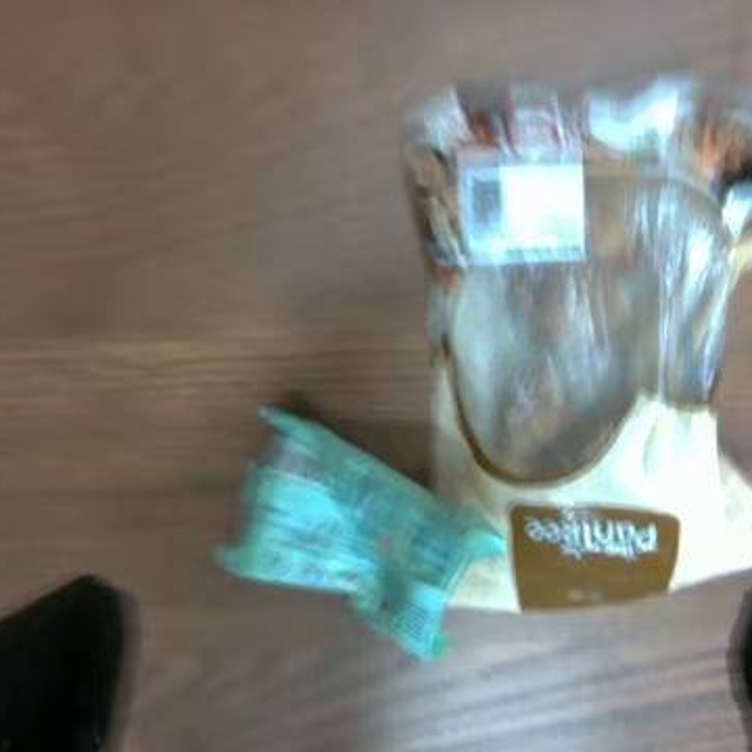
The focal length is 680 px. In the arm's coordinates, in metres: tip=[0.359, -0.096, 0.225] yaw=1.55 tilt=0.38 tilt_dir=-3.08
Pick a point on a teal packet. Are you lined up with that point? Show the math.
Teal packet: at (351, 533)
Spot straight below the gripper: (440, 410)
Error right in the picture ≈ -0.038 m
Error up in the picture ≈ -0.053 m
Picture right, in the arm's axes = (cos(yaw), sin(yaw)) = (cos(1.55), sin(1.55)) = (0.021, 1.000)
Picture up, in the arm's axes = (-sin(yaw), cos(yaw)) = (-1.000, 0.021)
Move = error right × picture right + error up × picture up = -0.038 × (0.021, 1.000) + (-0.053) × (-1.000, 0.021) = (0.052, -0.039) m
New position = tip + move = (0.359, -0.096) + (0.052, -0.039) = (0.411, -0.135) m
Length of the move = √(0.052² + (-0.039)²) = 0.065 m
Lined up (within 0.02 m)? 0.065 ≥ 0.02, so no
